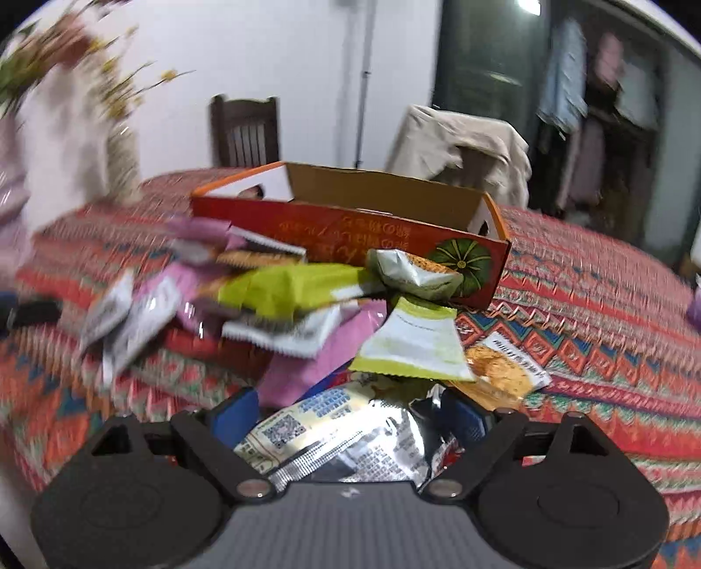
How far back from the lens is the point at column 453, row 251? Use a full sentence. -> The image puts the point at column 453, row 251 at a depth of 10 inches.
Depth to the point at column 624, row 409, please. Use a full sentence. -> From the viewpoint of this photo, the point at column 624, row 409 is 7 inches away.
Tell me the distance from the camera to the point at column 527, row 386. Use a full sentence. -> Measured from the camera, the point at column 527, row 386 is 7 inches away.
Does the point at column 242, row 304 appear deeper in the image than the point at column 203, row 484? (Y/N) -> Y
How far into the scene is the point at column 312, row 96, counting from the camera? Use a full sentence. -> The distance between the lens and the point at column 312, row 96 is 53 inches.
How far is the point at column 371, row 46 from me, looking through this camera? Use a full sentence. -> Looking through the camera, the point at column 371, row 46 is about 55 inches away.
